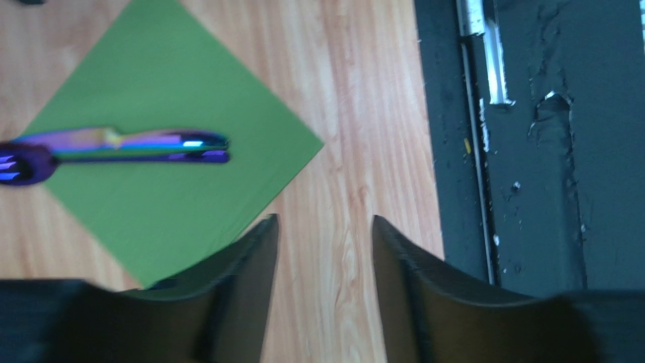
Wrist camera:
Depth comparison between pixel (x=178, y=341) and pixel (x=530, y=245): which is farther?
pixel (x=530, y=245)
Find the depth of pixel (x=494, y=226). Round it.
25 cm
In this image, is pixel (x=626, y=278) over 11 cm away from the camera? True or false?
true
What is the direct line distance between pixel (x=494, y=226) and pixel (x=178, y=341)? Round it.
25 cm
